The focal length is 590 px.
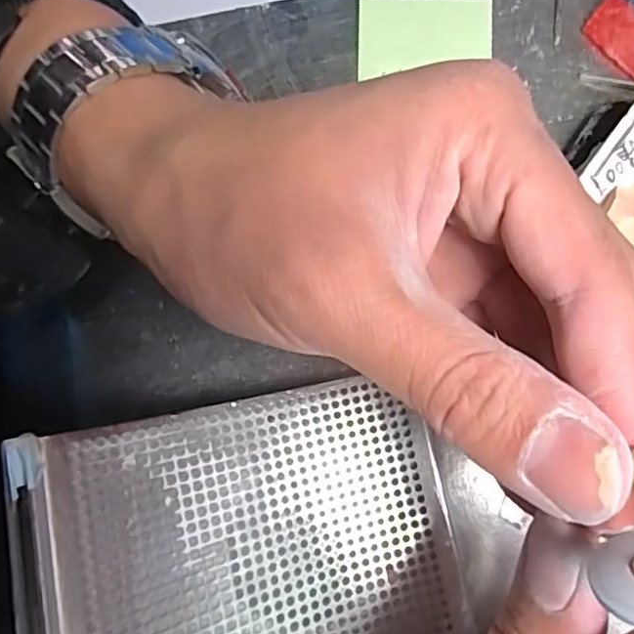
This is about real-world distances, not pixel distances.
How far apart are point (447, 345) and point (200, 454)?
0.335ft

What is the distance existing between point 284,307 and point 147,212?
40 millimetres

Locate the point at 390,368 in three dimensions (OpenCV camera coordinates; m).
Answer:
(0.014, 0.009, 0.104)

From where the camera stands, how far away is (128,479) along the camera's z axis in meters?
0.17

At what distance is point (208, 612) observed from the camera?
17.1 cm

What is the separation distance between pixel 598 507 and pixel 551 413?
1.6cm

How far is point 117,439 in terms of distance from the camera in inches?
6.64

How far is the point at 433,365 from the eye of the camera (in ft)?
0.33

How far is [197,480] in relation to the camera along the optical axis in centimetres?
17.8

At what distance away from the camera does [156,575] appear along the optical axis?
167 mm

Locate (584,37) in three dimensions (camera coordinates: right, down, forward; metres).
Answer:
(0.102, -0.106, 0.206)

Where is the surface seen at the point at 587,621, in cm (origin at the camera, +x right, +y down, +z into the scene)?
(4.9, 5.5, 10.3)

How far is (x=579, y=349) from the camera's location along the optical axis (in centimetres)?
9.7

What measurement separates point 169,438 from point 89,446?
0.02 metres

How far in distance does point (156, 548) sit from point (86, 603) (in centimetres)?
2.0

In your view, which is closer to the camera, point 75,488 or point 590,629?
point 590,629

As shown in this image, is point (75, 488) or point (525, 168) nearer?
point (525, 168)

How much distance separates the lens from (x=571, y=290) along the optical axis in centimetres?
9.9

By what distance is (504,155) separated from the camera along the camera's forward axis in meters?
0.10

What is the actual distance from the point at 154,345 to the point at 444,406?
14.0cm
